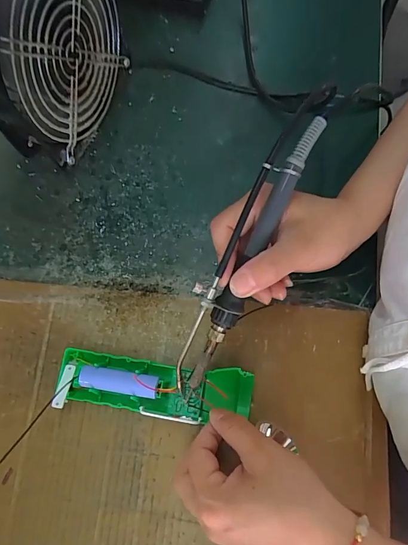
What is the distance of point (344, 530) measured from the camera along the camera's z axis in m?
0.181

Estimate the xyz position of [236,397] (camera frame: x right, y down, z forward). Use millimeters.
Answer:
(26, 102, 277)

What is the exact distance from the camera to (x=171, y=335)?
0.316m

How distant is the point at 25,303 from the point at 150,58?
0.890 feet

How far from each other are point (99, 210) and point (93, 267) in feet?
0.183

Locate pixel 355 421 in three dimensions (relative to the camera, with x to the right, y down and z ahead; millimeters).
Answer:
(125, 125, 282)

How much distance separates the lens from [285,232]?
0.249m

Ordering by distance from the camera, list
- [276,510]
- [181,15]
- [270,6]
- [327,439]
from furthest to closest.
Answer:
[270,6] → [181,15] → [327,439] → [276,510]

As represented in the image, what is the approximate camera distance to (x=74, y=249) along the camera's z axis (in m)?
0.350

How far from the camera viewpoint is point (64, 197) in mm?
365

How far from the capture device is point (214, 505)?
0.198 meters

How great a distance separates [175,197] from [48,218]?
0.124 metres

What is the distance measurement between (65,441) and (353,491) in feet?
0.781

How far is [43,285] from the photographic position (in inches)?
13.14

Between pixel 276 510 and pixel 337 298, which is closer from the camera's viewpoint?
pixel 276 510

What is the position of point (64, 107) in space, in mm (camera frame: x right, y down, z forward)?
(-117, -132, 327)

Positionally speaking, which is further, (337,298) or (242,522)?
(337,298)

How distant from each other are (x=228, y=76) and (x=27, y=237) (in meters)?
0.255

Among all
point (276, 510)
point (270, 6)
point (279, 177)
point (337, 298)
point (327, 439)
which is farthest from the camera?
point (270, 6)

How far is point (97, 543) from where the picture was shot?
0.857ft

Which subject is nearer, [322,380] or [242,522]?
[242,522]

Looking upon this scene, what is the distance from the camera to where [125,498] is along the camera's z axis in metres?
0.272

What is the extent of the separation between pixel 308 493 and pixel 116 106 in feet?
1.252
